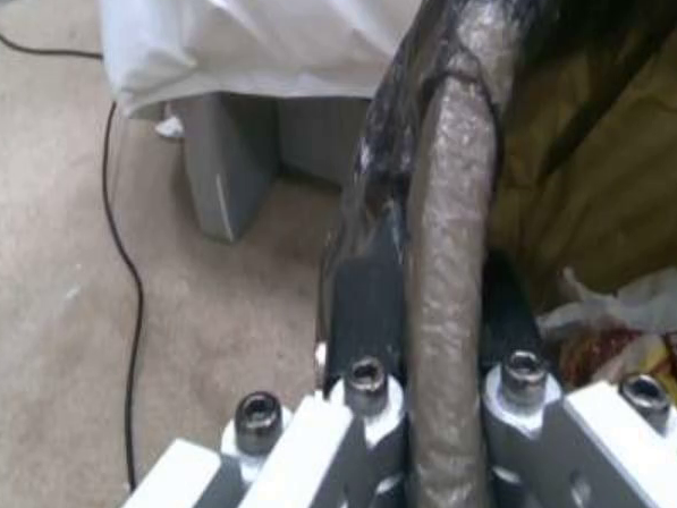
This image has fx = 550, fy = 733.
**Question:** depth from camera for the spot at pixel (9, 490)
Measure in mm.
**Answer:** 545

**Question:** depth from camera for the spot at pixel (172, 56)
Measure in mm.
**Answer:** 543

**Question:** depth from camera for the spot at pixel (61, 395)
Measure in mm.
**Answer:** 608

